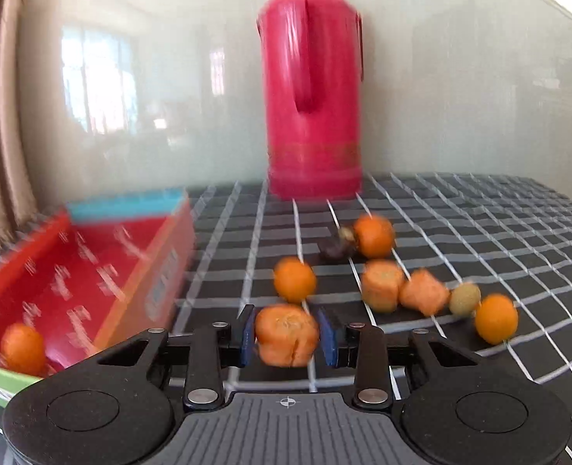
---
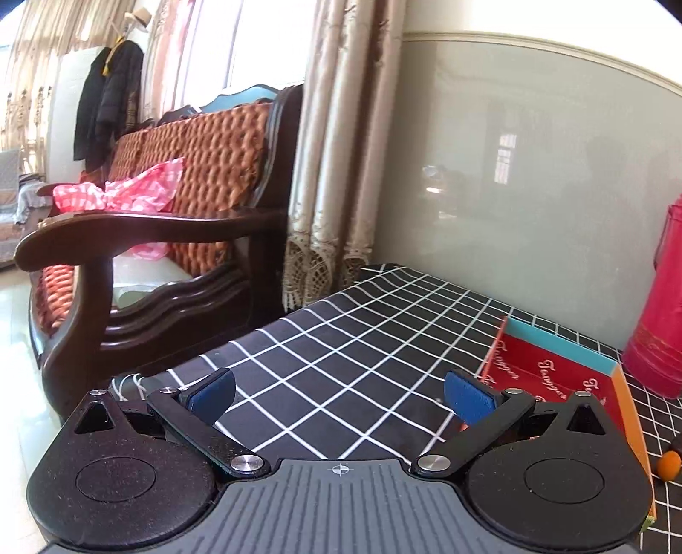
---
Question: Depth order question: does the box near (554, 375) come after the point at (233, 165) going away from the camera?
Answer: No

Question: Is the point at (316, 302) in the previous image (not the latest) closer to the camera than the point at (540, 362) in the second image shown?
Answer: Yes

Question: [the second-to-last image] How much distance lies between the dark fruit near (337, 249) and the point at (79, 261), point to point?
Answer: 11.5 inches

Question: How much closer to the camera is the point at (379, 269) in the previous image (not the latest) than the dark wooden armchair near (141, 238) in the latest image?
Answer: 9.6 inches

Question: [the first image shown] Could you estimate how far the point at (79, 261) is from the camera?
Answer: 11.0 inches

